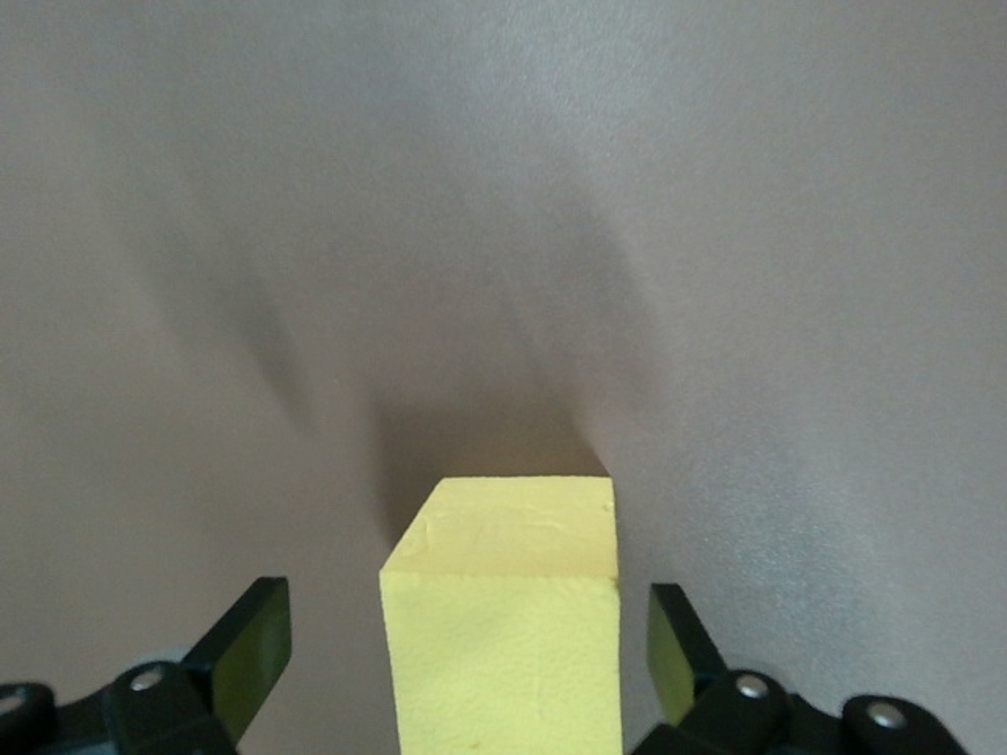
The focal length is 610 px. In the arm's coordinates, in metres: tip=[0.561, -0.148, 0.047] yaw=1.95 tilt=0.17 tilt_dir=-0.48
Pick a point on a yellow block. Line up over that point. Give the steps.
Yellow block: at (501, 574)
Spot straight below the gripper: (470, 614)
Offset right in the picture ≈ 0.009 m
Offset up in the picture ≈ 0.018 m
Picture right, in the arm's axes = (cos(yaw), sin(yaw)) = (cos(1.95), sin(1.95)) = (-0.370, 0.929)
Picture up, in the arm's axes = (-sin(yaw), cos(yaw)) = (-0.929, -0.370)
Move = offset right × picture right + offset up × picture up = 0.009 × (-0.370, 0.929) + 0.018 × (-0.929, -0.370) = (-0.020, 0.002) m
New position = tip + move = (0.561, -0.148) + (-0.020, 0.002) = (0.541, -0.146) m
Distance to move = √((-0.020)² + 0.002²) = 0.02010 m
Lined up to begin with (within 0.02 m)? 0.02010 ≥ 0.02, so no
